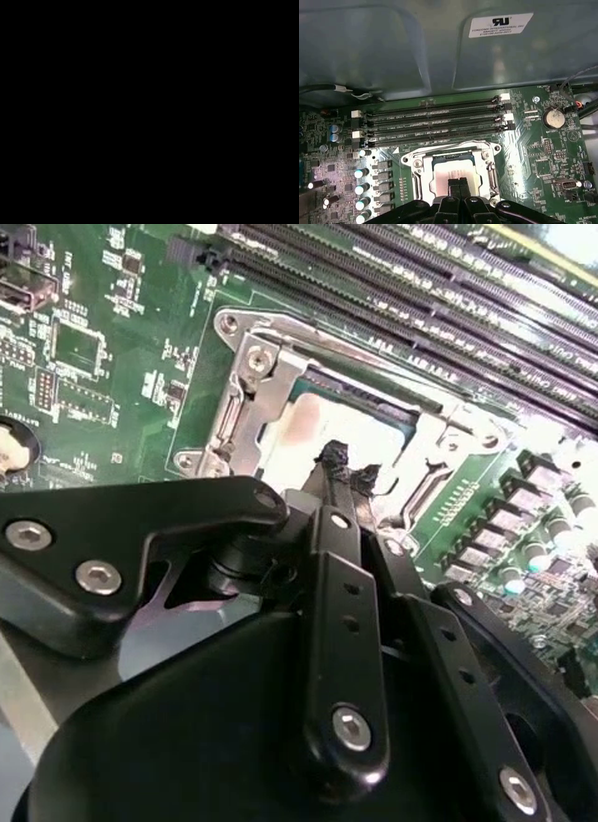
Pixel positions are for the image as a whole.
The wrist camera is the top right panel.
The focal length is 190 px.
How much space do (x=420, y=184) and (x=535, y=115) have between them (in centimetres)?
14.0

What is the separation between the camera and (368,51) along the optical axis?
0.349 ft

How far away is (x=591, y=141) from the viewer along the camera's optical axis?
0.694ft

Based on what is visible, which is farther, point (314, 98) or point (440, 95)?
point (440, 95)

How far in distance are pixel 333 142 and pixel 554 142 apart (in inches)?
9.09

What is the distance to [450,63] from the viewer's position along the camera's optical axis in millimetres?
132

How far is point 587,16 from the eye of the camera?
96mm

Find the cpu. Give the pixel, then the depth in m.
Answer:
(446, 178), 0.179 m

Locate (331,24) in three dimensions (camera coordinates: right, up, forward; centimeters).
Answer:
(-5.1, 4.0, 8.1)

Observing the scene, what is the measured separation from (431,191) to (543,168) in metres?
0.12

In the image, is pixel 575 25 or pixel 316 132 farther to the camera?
pixel 316 132

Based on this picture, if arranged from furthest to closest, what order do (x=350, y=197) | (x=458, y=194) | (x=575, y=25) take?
1. (x=350, y=197)
2. (x=458, y=194)
3. (x=575, y=25)

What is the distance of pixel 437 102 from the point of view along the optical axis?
0.647ft

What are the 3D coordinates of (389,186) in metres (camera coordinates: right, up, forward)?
(-0.056, -0.070, 0.178)

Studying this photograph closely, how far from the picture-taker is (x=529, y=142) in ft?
0.64

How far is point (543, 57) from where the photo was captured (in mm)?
141

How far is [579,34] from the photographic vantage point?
113 millimetres

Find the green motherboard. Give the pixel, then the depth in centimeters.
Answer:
(542, 159), 19.2 centimeters

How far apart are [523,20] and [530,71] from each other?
3.33 inches
